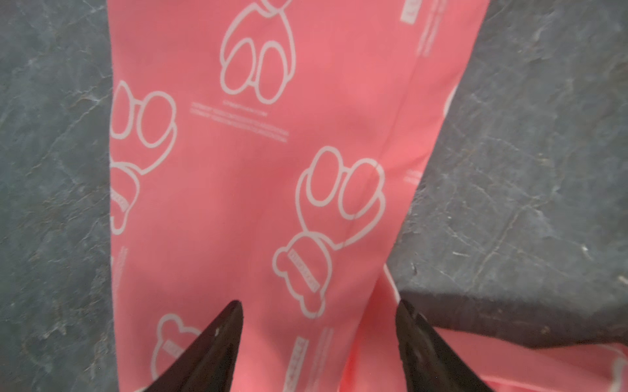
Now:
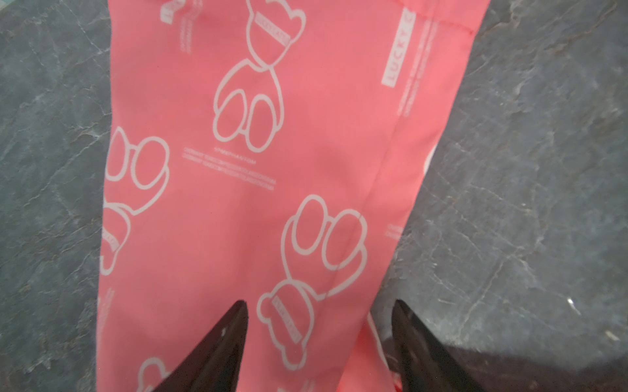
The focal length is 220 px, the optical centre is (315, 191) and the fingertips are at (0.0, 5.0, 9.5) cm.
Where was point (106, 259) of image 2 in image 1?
[117, 219]
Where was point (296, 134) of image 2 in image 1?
[308, 86]
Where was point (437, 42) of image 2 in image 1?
out of view
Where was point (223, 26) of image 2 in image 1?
out of view
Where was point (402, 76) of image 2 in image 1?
[423, 11]
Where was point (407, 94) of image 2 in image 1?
[428, 31]
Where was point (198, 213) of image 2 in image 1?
[209, 172]
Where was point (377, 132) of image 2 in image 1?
[395, 75]
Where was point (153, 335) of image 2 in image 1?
[169, 290]
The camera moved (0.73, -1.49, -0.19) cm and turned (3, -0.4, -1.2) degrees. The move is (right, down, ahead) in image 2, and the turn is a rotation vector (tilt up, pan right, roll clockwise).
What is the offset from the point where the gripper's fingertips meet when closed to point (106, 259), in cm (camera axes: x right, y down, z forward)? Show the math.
In image 1: (117, 219)
Lens distortion: small, but non-square pixels can throw off triangulation
Estimated depth ≈ 11.1 cm
Right of the camera = (x − centre x) × depth ÷ focal length = (106 − 315) × 11.1 ÷ 220 = -10.5 cm
Down from the camera = (y − centre y) × depth ÷ focal length = (259 − 191) × 11.1 ÷ 220 = 3.4 cm
Offset = (right, down, depth) − fingertips = (-10.5, 3.4, 11.1) − (0.0, 5.0, 9.5) = (-10.5, -1.6, 1.6) cm
If I closed now, would that point be between the fingertips? no
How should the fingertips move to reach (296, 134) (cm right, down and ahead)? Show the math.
In image 1: (308, 86)
Lens distortion: small
Corrected for the turn = (308, 86) rotated by (-3, 0.4, 1.2) degrees = (312, 100)
Parallax in y = 100 − 134 = -34 px
Pixels from centre = 100 − 191 = -91 px
Depth = (focal length × move down − pixels from centre × move ahead) ÷ parallax = (220 × (-1.49) − (-91) × (-0.19)) ÷ (-34) = (-327.8 − 17.29) ÷ (-34) = -345.09 ÷ (-34) = 10.1 cm
Right of the camera ≈ -0.9 cm
Down from the camera ≈ -2.4 cm
Offset = (right, down, depth) − fingertips = (-0.9, -2.4, 10.1) − (0.0, 5.0, 9.5) = (-0.9, -7.4, 0.6) cm
If I closed now, would that point be between the fingertips? no
